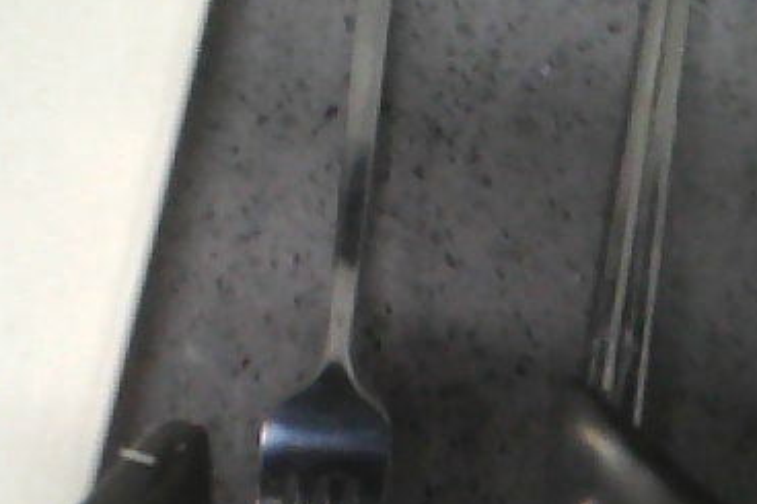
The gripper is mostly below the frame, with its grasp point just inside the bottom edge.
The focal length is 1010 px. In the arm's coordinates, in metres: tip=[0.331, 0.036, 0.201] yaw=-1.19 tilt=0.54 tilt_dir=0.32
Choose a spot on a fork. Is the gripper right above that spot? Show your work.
Fork: pixel (323, 441)
Where the gripper would land: (380, 454)
Gap right in the image ≈ -0.011 m
Gap up in the image ≈ 0.003 m
Image right, in the arm's axes = (cos(yaw), sin(yaw)) = (cos(-1.19), sin(-1.19)) = (0.372, -0.928)
Image up, in the arm's axes = (-sin(yaw), cos(yaw)) = (0.928, 0.372)
Move = gap right × image right + gap up × image up = -0.011 × (0.372, -0.928) + 0.003 × (0.928, 0.372) = (-0.001, 0.011) m
New position = tip + move = (0.331, 0.036) + (-0.001, 0.011) = (0.330, 0.047) m
Distance to move = √((-0.001)² + 0.011²) = 0.011 m
Lined up (within 0.02 m)? 0.011 < 0.02, so yes
